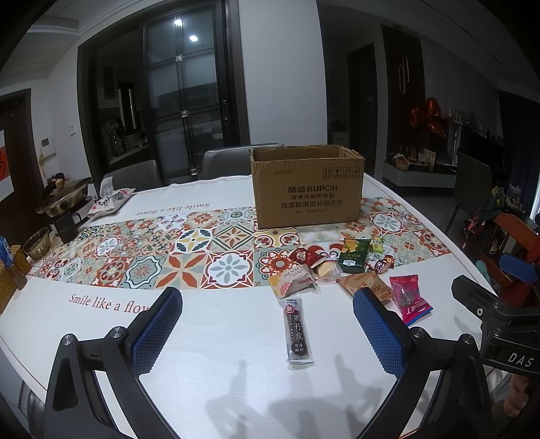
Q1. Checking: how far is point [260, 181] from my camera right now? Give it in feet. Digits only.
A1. 1.3

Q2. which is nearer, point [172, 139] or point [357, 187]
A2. point [357, 187]

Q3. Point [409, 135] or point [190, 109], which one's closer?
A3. point [190, 109]

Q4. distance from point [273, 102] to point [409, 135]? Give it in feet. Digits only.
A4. 6.6

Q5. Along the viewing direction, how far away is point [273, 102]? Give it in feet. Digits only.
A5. 4.3

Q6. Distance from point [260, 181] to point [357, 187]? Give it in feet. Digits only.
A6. 0.7

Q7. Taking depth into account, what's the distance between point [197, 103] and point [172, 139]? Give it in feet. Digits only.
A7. 1.2

